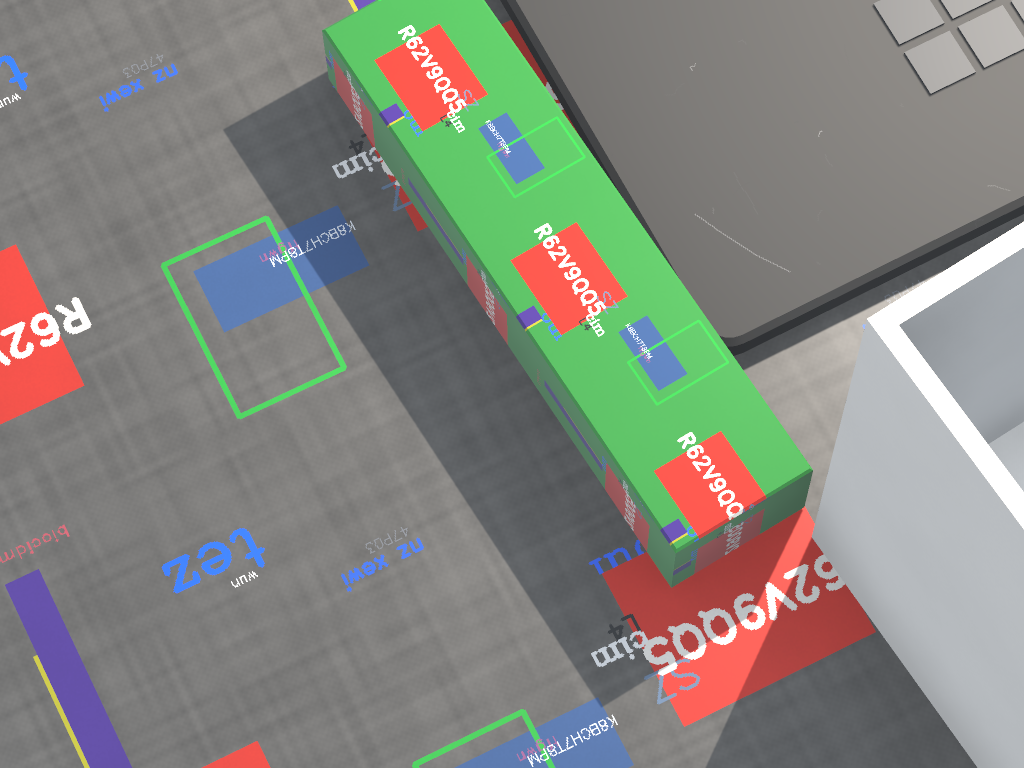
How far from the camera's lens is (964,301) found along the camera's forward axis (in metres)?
0.79

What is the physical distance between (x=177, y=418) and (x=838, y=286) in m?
0.20

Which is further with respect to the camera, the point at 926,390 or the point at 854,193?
the point at 854,193

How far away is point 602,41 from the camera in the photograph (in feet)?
3.21

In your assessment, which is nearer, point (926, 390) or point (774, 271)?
point (926, 390)

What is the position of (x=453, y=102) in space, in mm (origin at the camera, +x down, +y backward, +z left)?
(-84, -945, 17)

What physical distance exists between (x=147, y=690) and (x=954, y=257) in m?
0.28

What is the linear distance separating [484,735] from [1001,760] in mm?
147

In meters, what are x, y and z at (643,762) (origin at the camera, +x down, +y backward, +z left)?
(0.108, -0.908, -0.038)

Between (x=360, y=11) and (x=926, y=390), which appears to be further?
(x=360, y=11)

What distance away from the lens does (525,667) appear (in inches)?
36.15

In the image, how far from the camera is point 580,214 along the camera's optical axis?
932 millimetres

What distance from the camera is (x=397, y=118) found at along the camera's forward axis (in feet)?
3.10

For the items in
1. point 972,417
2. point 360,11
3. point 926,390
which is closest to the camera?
point 926,390

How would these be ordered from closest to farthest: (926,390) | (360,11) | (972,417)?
(926,390) < (972,417) < (360,11)

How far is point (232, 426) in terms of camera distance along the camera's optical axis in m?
0.95

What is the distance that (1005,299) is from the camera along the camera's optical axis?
0.81 m

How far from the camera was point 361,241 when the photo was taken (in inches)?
38.06

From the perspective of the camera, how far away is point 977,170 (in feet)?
3.15

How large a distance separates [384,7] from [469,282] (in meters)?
0.09

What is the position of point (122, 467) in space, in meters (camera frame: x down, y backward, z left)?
(0.025, -0.941, 0.116)

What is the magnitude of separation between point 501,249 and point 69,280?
136 millimetres

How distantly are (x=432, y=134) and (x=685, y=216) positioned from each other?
0.08 meters
